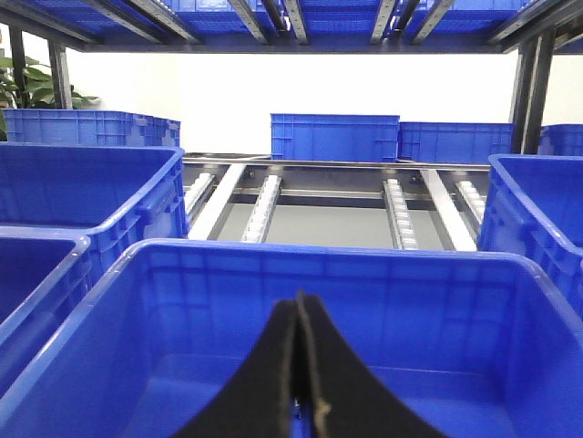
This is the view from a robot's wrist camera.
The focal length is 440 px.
How far do I shift left or right to line up with the box at (410, 311)? Report lengths in cm. Answer in JSON. Positive means right.
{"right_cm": 13.0}
The box at (410, 311): still ahead of the fingertips after they advance 58 centimetres in the direction they face? Answer in JSON.
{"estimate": false}
